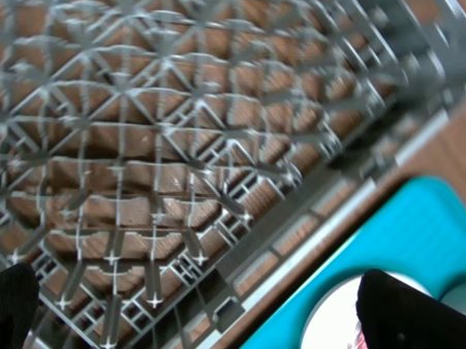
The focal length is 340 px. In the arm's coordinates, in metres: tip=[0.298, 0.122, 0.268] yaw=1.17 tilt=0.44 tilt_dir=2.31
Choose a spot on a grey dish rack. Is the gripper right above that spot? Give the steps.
Grey dish rack: at (123, 102)
Where the gripper would land: (149, 180)
Gap right in the picture ≈ -0.026 m
Gap up in the picture ≈ 0.080 m
Picture right, in the arm's axes = (cos(yaw), sin(yaw)) = (cos(1.17), sin(1.17)) = (0.390, 0.921)
Picture up, in the arm's axes = (-sin(yaw), cos(yaw)) = (-0.921, 0.390)
Move = gap right × picture right + gap up × picture up = -0.026 × (0.390, 0.921) + 0.080 × (-0.921, 0.390) = (-0.084, 0.007) m
Goal = tip + move = (0.298, 0.122) + (-0.084, 0.007) = (0.214, 0.129) m
Length of the move = √((-0.084)² + 0.007²) = 0.084 m
Lined up (within 0.02 m)? 0.084 ≥ 0.02, so no
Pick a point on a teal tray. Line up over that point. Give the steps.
Teal tray: at (422, 240)
Where the gripper would land: (149, 180)
Gap right in the picture ≈ 0.344 m
Gap up in the picture ≈ -0.081 m
Picture right, in the arm's axes = (cos(yaw), sin(yaw)) = (cos(1.17), sin(1.17)) = (0.390, 0.921)
Picture up, in the arm's axes = (-sin(yaw), cos(yaw)) = (-0.921, 0.390)
Move = gap right × picture right + gap up × picture up = 0.344 × (0.390, 0.921) + (-0.081) × (-0.921, 0.390) = (0.209, 0.285) m
Goal = tip + move = (0.298, 0.122) + (0.209, 0.285) = (0.507, 0.407) m
Length of the move = √(0.209² + 0.285²) = 0.353 m
Already lined up (within 0.02 m)? 0.353 ≥ 0.02, so no
